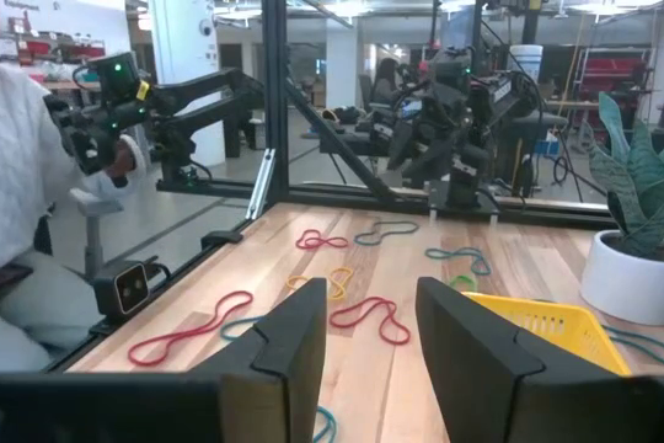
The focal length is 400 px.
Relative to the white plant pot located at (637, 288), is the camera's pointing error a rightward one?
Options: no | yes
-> no
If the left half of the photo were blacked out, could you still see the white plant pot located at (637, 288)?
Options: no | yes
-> yes
